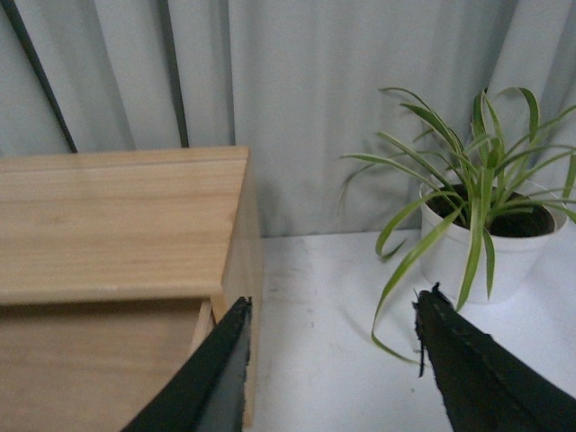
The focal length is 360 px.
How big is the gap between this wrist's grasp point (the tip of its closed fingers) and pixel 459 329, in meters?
0.037

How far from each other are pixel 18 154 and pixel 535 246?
27.77 inches

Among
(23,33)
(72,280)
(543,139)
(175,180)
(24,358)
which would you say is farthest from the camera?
(543,139)

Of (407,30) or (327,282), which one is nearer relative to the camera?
(407,30)

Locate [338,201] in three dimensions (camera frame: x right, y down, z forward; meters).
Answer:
(0.084, -0.032, 0.601)

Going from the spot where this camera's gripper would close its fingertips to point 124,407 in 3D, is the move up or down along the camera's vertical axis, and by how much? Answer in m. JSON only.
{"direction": "down", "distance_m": 0.117}

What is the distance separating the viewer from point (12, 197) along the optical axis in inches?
14.87

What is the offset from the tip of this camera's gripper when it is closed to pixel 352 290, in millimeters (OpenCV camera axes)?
(88, 82, 436)

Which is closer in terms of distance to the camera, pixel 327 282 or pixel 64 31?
pixel 64 31

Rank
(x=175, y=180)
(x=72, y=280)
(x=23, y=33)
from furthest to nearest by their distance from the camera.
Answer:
(x=23, y=33) → (x=175, y=180) → (x=72, y=280)

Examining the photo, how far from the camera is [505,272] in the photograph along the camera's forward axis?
1.477 ft

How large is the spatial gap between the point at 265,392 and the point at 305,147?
33.7cm

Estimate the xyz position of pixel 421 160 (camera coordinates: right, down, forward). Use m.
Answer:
(0.190, -0.085, 0.510)

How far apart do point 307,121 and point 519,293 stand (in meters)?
0.394

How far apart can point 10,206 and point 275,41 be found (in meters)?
0.350

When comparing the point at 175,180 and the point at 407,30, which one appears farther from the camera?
the point at 407,30

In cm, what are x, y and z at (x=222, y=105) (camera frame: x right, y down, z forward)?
(-9.0, -15.8, 49.2)

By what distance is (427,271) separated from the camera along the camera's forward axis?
1.771ft

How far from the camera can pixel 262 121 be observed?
510 millimetres

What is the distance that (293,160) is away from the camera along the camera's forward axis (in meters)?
0.551

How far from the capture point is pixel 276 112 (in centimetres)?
50.3

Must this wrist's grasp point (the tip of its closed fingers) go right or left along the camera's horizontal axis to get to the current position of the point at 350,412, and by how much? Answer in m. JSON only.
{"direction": "right", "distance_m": 0.059}

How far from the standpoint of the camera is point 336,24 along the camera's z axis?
1.439 feet

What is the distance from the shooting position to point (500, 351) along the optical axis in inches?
2.89

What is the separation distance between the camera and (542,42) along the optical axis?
43.9cm

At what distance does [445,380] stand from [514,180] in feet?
1.570

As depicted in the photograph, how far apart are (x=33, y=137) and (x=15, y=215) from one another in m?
0.220
